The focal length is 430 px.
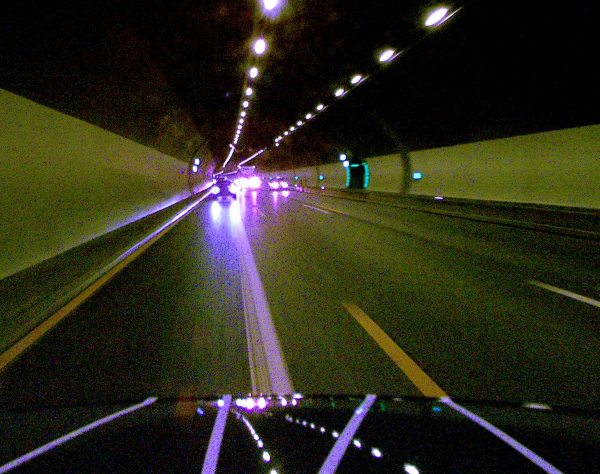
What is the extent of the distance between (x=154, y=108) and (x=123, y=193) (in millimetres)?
3604

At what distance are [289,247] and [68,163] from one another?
548cm

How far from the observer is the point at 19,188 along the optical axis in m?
6.80

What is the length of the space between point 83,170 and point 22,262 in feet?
13.6

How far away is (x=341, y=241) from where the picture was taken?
10269 millimetres

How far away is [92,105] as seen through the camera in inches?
377

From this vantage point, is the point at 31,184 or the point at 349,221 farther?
the point at 349,221

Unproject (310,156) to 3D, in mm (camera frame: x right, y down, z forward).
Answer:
(1065, -12102, 63843)

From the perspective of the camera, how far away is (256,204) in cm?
2386

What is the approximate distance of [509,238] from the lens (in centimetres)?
1053

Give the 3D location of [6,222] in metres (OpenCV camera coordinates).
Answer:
(-4.87, -0.20, 6.34)

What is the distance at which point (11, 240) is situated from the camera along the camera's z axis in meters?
6.40

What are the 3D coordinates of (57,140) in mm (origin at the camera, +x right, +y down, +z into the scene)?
(-5257, -2030, 8256)

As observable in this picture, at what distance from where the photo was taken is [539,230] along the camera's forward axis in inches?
459

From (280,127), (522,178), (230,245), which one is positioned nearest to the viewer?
(230,245)

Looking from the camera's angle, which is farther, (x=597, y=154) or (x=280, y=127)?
(x=280, y=127)

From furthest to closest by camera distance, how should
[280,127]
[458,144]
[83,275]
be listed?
[280,127] → [458,144] → [83,275]

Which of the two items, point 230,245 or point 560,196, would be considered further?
point 560,196

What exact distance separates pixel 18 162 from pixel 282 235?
6634 mm

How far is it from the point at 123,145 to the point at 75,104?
5.06 meters

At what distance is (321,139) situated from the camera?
167 feet

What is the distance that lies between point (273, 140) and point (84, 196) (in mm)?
61918

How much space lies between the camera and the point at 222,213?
771 inches
